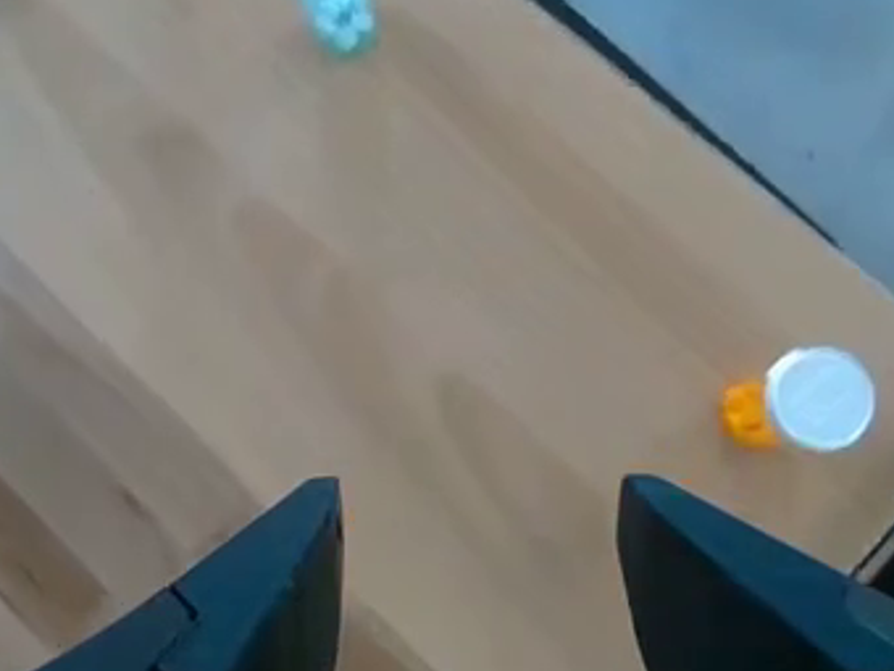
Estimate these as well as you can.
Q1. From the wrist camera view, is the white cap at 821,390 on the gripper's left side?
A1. no

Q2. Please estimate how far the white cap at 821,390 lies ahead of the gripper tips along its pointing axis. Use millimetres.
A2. approx. 123 millimetres

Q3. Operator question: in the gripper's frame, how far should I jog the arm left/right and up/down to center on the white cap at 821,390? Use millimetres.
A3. right by 102 millimetres, down by 34 millimetres

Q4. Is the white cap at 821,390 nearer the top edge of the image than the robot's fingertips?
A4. yes

